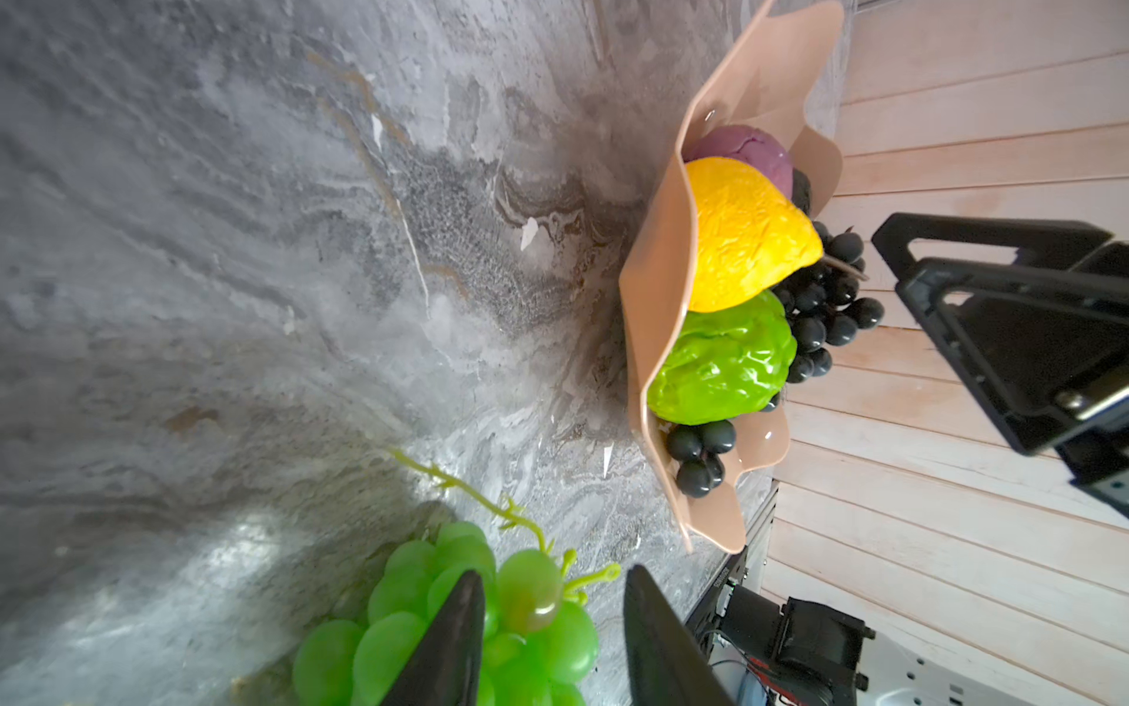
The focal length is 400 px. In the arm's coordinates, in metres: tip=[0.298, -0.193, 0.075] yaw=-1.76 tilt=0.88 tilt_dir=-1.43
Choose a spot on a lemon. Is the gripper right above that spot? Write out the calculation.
Lemon: at (758, 239)
Going straight down, the gripper lands at: (409, 498)
Offset right in the picture: about 0.084 m
Offset up in the picture: about 0.079 m
Picture right, in the arm's axes = (cos(yaw), sin(yaw)) = (cos(-1.76), sin(-1.76)) = (-0.188, -0.982)
Picture up, in the arm's axes = (-sin(yaw), cos(yaw)) = (0.982, -0.188)
Move = offset right * picture right + offset up * picture up = 0.084 * (-0.188, -0.982) + 0.079 * (0.982, -0.188) = (0.062, -0.097) m
New position = tip + move = (0.298, -0.193) + (0.062, -0.097) = (0.360, -0.290) m
Distance to move = sqrt(0.062^2 + (-0.097)^2) = 0.115 m
Lined up (within 0.02 m)? 0.115 >= 0.02, so no
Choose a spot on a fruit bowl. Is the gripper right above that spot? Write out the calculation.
Fruit bowl: at (758, 86)
Going straight down, the gripper lands at: (409, 498)
Offset right in the picture: about 0.174 m
Offset up in the picture: about 0.154 m
Picture right, in the arm's axes = (cos(yaw), sin(yaw)) = (cos(-1.76), sin(-1.76)) = (-0.188, -0.982)
Picture up, in the arm's axes = (-sin(yaw), cos(yaw)) = (0.982, -0.188)
Move = offset right * picture right + offset up * picture up = 0.174 * (-0.188, -0.982) + 0.154 * (0.982, -0.188) = (0.119, -0.200) m
New position = tip + move = (0.298, -0.193) + (0.119, -0.200) = (0.417, -0.393) m
Distance to move = sqrt(0.119^2 + (-0.200)^2) = 0.233 m
Lined up (within 0.02 m)? 0.233 >= 0.02, so no
